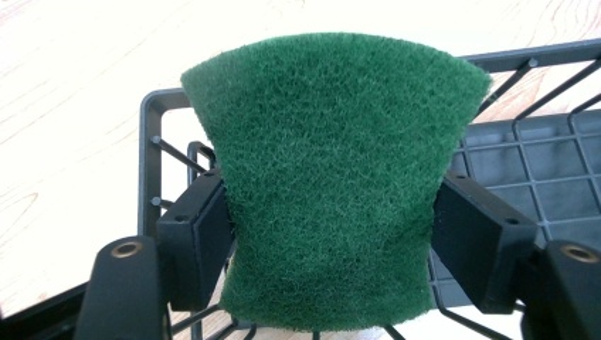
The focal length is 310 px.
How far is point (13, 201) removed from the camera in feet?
0.65

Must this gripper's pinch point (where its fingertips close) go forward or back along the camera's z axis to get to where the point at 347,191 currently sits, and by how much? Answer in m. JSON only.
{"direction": "back", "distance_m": 0.042}

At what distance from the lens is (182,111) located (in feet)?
0.69

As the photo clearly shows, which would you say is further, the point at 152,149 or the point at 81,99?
the point at 81,99

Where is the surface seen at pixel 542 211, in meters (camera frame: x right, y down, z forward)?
(0.119, 0.021, 0.151)

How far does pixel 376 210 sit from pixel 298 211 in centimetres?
1.8

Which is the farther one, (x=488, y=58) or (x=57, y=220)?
(x=57, y=220)

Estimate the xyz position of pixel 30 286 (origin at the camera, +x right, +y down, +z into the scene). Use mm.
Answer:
(-164, 71, 185)

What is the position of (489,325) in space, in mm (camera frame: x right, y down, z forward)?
(106, 87, 171)

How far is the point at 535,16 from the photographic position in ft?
0.72

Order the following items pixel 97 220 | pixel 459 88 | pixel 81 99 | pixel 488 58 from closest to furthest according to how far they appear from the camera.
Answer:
pixel 459 88
pixel 488 58
pixel 97 220
pixel 81 99

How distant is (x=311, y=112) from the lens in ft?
0.21

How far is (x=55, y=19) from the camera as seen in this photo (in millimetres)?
235

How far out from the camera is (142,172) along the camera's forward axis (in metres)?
0.10

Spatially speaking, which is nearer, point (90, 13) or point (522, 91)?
point (522, 91)

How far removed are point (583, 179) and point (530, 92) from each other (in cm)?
7.8

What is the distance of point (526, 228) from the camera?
0.06 meters

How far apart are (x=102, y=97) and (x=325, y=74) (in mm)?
215

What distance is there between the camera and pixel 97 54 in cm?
22.6

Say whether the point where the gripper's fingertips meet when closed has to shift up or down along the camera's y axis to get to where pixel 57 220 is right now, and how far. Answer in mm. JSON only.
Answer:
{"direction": "down", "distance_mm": 25}

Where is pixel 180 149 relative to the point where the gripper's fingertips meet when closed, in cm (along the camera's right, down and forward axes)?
(-8.9, -2.1, 9.1)

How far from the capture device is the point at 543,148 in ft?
0.51

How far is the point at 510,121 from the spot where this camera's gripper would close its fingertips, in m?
0.12

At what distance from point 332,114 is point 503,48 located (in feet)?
0.70

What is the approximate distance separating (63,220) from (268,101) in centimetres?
20.1

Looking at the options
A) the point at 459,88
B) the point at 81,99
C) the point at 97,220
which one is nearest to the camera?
the point at 459,88

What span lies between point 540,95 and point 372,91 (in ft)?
0.67
